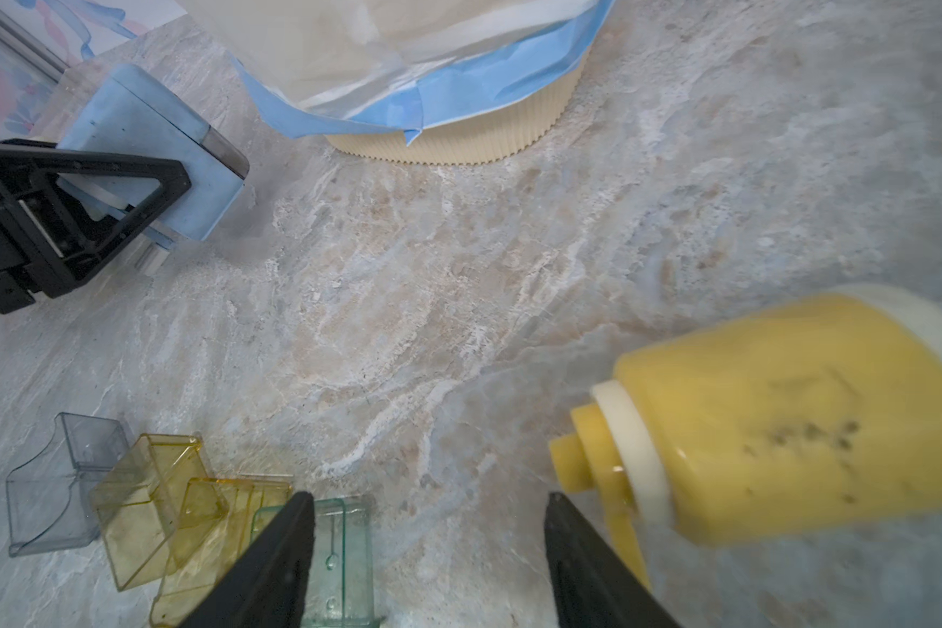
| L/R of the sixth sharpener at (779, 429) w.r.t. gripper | right |
